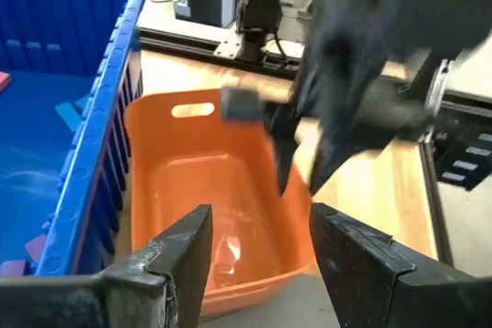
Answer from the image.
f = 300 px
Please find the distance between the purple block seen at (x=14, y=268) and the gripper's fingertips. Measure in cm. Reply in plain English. Right now, the purple block seen at (x=14, y=268) is 34.8 cm from the gripper tips.
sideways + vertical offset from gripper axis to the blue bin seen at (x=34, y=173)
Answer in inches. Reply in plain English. To line the gripper up with the blue bin seen at (x=34, y=173) in its own frame, it should move 12.0 in left and 3.9 in down.
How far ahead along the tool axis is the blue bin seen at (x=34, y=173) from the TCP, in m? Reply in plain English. Measured along the approach axis, the fingertips are short of the blue bin seen at (x=34, y=173) by 0.295 m.
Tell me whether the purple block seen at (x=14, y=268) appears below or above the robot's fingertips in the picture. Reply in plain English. In the picture, the purple block seen at (x=14, y=268) is below the robot's fingertips.
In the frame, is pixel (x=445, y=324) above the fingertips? No.
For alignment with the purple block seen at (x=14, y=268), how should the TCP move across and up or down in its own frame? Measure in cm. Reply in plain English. The sideways and vertical offset from the gripper's axis to the purple block seen at (x=14, y=268) is 25.9 cm left and 16.1 cm down.
